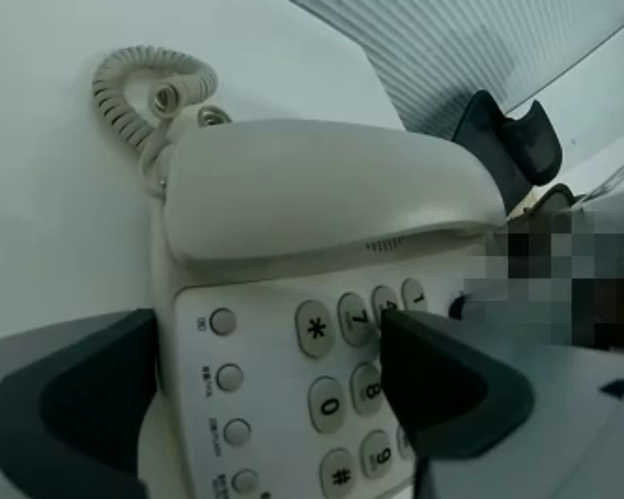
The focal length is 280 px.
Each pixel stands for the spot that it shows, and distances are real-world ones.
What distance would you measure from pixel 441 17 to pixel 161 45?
22.33 inches

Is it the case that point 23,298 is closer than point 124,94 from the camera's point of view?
Yes

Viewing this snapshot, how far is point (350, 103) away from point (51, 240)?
31.0 cm

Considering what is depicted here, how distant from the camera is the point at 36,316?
7.9 cm

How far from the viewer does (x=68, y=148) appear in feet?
0.316

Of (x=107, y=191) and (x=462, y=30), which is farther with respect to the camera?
(x=462, y=30)

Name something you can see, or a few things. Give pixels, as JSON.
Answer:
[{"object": "phone", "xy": [309, 212]}]

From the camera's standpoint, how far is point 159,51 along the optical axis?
126mm

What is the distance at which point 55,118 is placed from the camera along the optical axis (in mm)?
92

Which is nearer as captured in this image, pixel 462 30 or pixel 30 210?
pixel 30 210

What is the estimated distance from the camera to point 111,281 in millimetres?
102

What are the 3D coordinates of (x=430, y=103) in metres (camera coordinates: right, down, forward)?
(0.355, -0.403, 0.719)

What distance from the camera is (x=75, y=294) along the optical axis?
92 millimetres

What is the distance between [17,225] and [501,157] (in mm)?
1061

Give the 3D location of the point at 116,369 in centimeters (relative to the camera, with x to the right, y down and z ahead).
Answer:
(-4.5, 3.1, 5.8)

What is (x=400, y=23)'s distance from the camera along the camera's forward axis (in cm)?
42.7

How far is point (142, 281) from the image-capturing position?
0.112 m

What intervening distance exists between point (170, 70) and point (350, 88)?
0.792 feet
